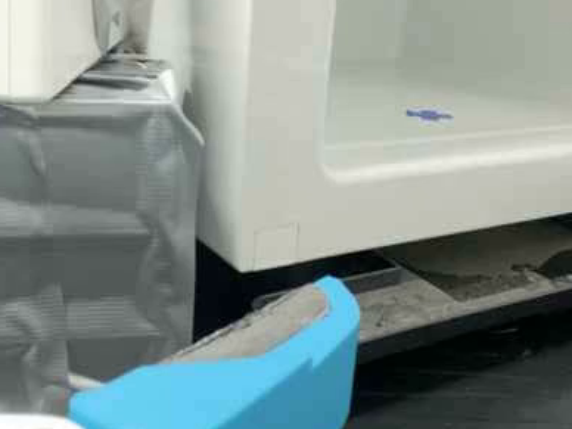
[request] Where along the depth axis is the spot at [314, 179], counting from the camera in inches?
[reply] 9.5
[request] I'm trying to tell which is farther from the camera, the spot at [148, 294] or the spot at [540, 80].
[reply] spot at [540, 80]
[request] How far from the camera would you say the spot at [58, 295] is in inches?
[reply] 7.7
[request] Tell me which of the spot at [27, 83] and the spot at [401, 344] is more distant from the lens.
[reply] spot at [401, 344]
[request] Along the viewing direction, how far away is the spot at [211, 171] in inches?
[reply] 9.4
